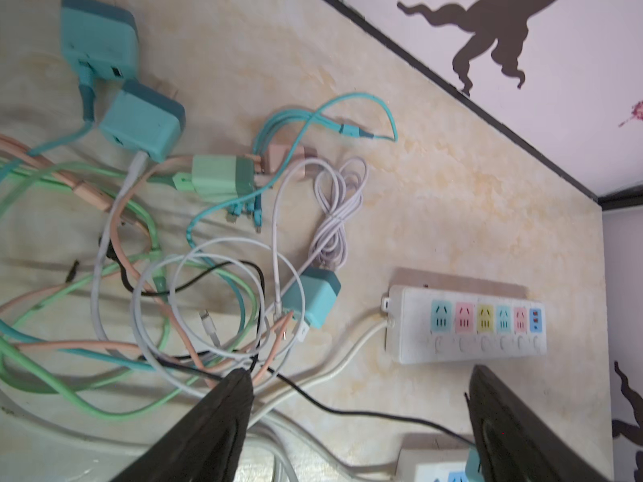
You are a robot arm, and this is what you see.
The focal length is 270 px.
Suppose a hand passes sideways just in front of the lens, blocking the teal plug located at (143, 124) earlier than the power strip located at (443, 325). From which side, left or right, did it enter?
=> left
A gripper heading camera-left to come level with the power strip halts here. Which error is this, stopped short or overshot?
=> overshot
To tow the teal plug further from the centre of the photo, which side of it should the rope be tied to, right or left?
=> left
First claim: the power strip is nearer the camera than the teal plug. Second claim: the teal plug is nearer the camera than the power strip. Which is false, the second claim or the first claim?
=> the first claim
